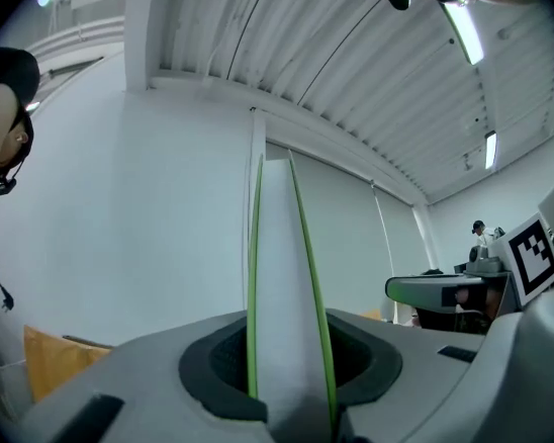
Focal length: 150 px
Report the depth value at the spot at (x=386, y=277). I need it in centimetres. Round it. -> Around 140 centimetres
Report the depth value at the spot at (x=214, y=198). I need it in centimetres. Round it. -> Around 76 centimetres
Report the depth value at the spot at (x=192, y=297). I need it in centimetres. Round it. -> Around 53 centimetres
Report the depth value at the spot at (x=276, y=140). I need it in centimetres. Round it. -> Around 134 centimetres
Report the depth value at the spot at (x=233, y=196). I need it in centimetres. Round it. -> Around 81 centimetres
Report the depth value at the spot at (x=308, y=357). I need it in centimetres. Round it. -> Around 6 centimetres
